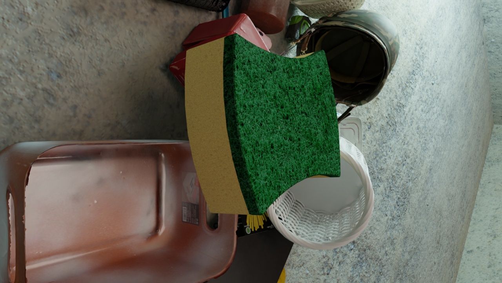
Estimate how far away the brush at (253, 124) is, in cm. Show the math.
Opposite edges: (236, 33), (236, 214)
True size across the line of sight ~ 24.3 cm
Size in pixels = 214 - 33 = 181 px
Focal length ~ 360 px
Depth = focal length * true size / size in pixels = 360 * 24.3 / 181 = 48.3 cm
